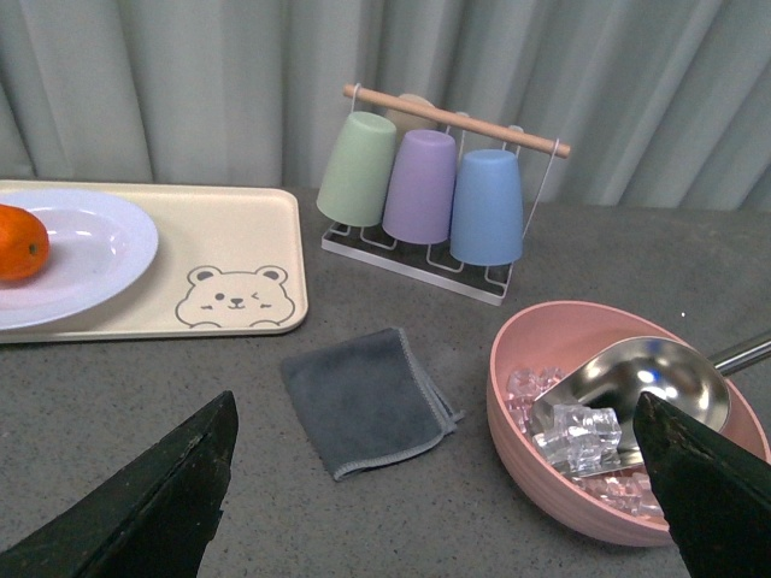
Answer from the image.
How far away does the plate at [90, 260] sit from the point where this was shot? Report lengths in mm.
512 mm.
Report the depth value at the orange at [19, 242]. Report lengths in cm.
44.2 cm.
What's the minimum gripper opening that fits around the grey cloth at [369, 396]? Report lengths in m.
0.123 m.
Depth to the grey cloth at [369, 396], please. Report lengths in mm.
419 mm.
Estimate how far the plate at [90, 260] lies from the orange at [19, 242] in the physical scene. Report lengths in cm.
7.4 cm.
